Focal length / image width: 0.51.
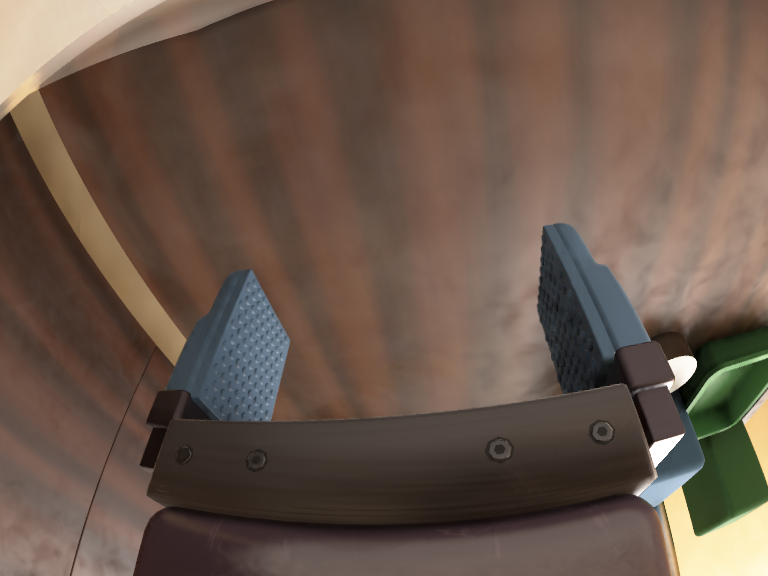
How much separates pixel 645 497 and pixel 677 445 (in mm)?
53

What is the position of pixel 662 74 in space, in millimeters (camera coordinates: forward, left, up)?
(114, -114, 87)

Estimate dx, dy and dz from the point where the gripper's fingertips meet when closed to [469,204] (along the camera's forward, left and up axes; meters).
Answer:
(0.032, -0.031, 0.037)

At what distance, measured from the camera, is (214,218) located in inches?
6.74

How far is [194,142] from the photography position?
14.5cm

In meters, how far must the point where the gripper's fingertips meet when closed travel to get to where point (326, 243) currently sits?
0.062

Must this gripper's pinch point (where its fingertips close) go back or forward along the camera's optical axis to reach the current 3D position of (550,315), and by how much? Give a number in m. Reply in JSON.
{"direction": "back", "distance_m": 0.017}

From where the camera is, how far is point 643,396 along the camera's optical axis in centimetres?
6.3

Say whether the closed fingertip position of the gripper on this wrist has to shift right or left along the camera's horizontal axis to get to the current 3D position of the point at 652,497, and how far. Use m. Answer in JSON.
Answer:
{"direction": "right", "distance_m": 0.216}

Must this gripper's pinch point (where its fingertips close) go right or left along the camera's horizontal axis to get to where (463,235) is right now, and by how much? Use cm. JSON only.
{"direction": "right", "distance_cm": 3.1}

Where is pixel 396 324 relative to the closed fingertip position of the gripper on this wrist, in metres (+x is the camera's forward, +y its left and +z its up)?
(0.084, -0.001, -0.020)

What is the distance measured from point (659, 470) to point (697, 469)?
1.47 inches

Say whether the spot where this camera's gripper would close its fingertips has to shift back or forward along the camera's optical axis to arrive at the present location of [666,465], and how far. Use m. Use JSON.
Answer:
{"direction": "forward", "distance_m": 0.078}

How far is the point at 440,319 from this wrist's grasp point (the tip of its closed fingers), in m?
0.086

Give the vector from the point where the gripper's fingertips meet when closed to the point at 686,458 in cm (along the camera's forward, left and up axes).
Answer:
(7.6, -21.8, -12.5)

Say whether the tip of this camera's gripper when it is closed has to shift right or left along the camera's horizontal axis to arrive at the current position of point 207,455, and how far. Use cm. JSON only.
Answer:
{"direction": "left", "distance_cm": 4.1}

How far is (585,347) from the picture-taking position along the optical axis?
0.276ft

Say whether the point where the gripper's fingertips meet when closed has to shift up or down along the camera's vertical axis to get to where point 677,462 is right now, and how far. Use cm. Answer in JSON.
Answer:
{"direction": "down", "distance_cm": 12.7}

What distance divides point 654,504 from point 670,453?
93 millimetres

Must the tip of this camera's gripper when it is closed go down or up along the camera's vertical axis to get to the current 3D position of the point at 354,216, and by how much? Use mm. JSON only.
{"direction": "up", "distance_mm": 32}
